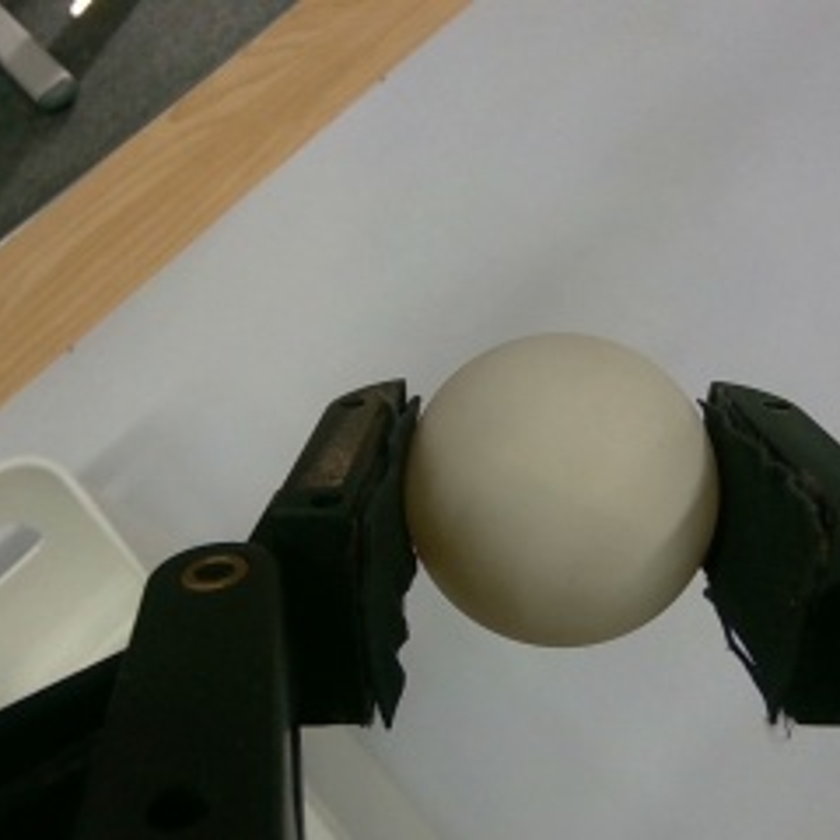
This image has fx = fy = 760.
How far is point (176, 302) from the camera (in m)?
0.348
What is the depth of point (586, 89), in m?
0.370
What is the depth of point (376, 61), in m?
0.417
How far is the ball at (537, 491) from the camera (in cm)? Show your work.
Actual size ≈ 3.8 cm
Edges: (407, 491), (715, 491)
Size in the image = 715 - 407 = 308 px
Distance from the camera = focal length * actual size / size in the image = 760 * 3.8 / 308 = 9.4 cm
